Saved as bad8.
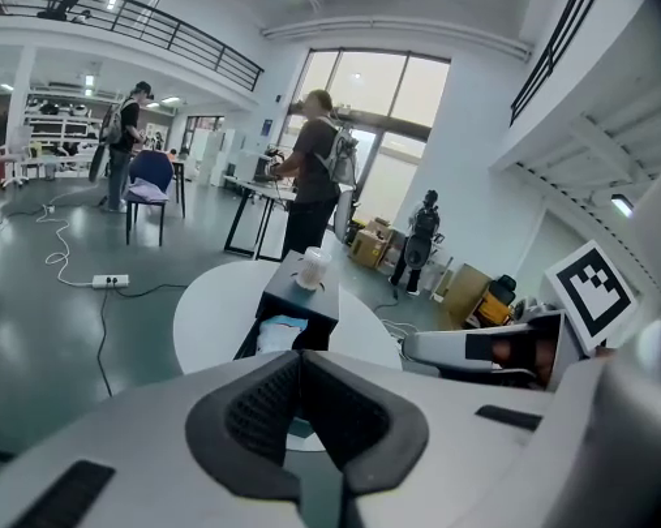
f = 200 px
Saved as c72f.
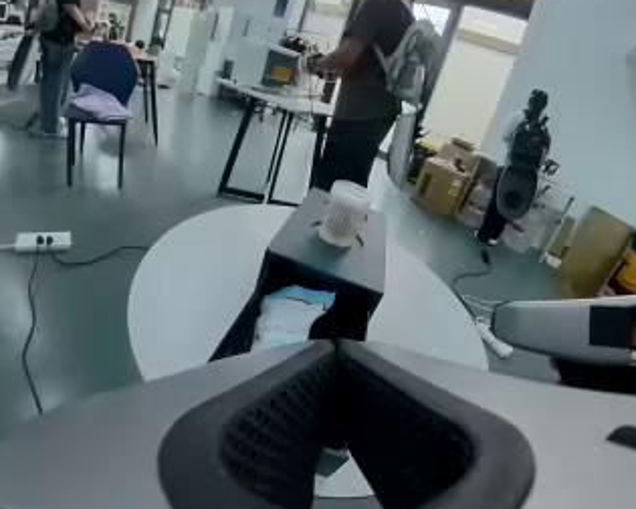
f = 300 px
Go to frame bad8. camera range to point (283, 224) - 3.5 m.
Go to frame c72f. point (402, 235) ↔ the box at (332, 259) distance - 2.2 m.
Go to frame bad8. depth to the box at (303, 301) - 0.4 m.
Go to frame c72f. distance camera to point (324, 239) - 0.4 m.
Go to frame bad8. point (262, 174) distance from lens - 1.6 m.
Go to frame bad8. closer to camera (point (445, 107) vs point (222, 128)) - Point (445, 107).
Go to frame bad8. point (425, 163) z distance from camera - 3.4 m.
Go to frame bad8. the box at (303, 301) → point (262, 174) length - 1.6 m.
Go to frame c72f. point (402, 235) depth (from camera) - 2.5 m.
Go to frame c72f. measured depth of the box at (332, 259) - 0.4 m.
